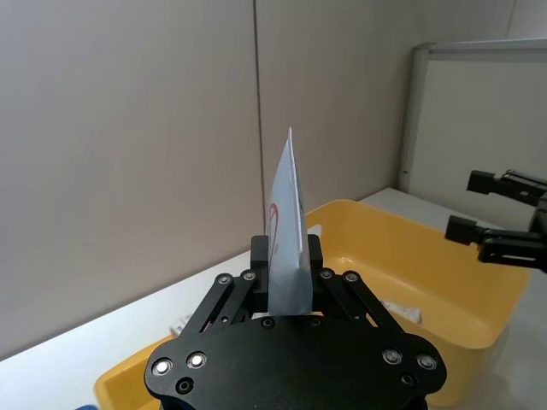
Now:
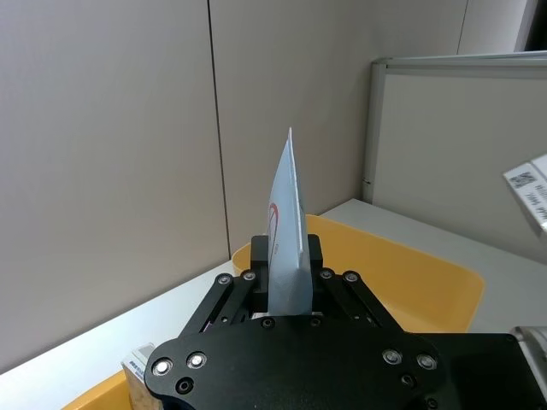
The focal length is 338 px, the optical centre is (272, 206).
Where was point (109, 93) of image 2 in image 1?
[160, 77]
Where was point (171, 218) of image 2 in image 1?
[212, 199]
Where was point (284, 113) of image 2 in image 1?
[323, 99]
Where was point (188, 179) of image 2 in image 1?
[229, 162]
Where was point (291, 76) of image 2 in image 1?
[331, 61]
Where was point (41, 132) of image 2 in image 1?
[99, 113]
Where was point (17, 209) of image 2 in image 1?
[77, 185]
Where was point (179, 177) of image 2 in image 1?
[220, 159]
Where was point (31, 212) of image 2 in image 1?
[88, 188]
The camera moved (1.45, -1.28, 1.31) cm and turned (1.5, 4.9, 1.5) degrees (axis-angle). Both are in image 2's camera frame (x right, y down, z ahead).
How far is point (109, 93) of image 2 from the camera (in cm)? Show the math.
In image 1: (160, 77)
Lens distortion: small
With the camera's turn undone = (160, 77) rotated by (-1.5, -4.9, -1.5) degrees = (125, 86)
Disparity in x = 125 - 109 = 16 px
Pixels from centre = 125 - 272 = -147 px
Depth = (focal length × move right - pixels from centre × move ahead) / disparity = (338 × 1.45 - (-147) × 1.31) / 16 = (490.1 - (-192.57)) / 16 = 682.67 / 16 = 42.7 cm
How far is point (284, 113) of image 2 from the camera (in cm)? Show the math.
In image 1: (323, 99)
Lens distortion: small
With the camera's turn undone = (323, 99) rotated by (-1.5, -4.9, -1.5) degrees = (291, 109)
Disparity in x = 291 - 284 = 7 px, too small to triangulate
Depth by eye ≈ 66.3 cm
